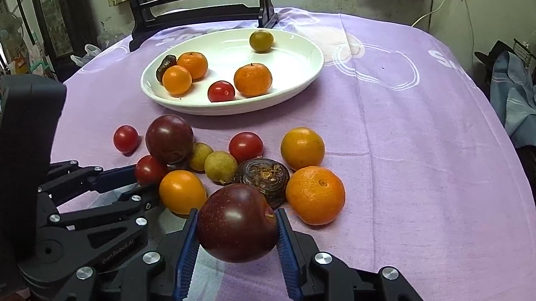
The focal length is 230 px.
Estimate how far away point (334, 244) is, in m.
0.15
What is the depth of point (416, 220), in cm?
14.0
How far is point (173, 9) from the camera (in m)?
1.09
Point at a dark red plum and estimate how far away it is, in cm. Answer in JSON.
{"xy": [237, 228], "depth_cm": 9.5}
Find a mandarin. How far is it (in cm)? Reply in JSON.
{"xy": [316, 194], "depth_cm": 14.5}
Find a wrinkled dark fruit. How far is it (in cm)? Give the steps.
Pixel: (263, 177)
Edge pixels: (242, 162), (285, 191)
Apparent span = √((285 - 242)² + (191 - 162)²) = 52 px
Actual span ≈ 3.9 cm
Distance from the camera = focal length × actual span / apparent span = 230 × 3.9 / 52 = 17.2 cm
